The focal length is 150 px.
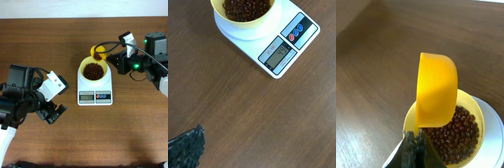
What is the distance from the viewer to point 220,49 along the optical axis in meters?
0.356

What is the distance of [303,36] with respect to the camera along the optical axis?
313 millimetres

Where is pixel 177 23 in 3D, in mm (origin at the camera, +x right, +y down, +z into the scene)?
(-169, -139, 380)

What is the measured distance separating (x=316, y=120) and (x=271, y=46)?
18.1cm

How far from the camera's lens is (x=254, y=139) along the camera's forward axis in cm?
31.7

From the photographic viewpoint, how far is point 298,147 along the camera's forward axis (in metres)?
0.301

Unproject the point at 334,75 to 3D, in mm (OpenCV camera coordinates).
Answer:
(180, -19, 308)

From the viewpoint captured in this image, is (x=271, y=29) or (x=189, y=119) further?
(x=189, y=119)

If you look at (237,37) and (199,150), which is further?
(237,37)

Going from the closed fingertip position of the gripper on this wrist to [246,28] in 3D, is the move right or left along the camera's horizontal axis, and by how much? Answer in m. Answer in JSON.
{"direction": "left", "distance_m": 0.023}

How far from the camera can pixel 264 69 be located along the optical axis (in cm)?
31.6

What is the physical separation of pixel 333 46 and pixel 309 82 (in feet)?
0.326

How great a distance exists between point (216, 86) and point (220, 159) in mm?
151

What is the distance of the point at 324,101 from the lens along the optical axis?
1.000ft

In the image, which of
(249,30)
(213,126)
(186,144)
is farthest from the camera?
(213,126)

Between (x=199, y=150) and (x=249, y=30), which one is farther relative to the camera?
(x=249, y=30)

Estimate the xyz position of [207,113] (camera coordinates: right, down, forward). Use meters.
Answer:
(-0.092, 0.062, 0.339)

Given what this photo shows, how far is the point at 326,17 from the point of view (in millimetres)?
329

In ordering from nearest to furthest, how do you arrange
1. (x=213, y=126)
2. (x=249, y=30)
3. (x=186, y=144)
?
(x=186, y=144) < (x=249, y=30) < (x=213, y=126)

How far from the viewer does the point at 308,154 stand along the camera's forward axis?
29.6 cm

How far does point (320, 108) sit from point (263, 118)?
0.123 metres

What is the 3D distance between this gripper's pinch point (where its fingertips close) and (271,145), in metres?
0.237

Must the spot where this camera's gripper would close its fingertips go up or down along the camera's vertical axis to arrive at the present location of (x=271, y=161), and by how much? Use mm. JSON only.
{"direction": "down", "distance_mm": 124}

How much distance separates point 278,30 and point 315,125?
21.7 cm

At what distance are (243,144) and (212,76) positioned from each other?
6.27 inches

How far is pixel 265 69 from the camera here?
1.034ft

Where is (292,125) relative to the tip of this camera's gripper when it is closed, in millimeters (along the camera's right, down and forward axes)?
(71, 54, 214)
